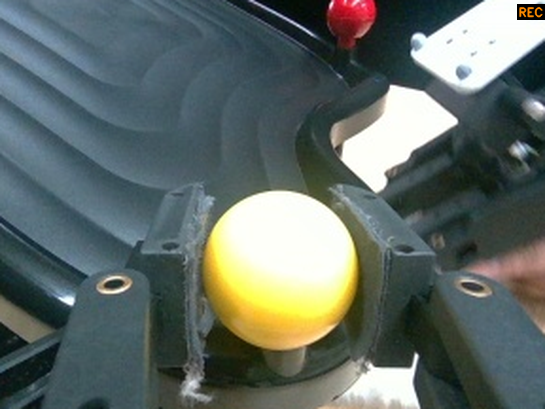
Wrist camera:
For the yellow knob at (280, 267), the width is 1.3 inches.
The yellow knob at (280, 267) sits 3.2 inches from the camera.
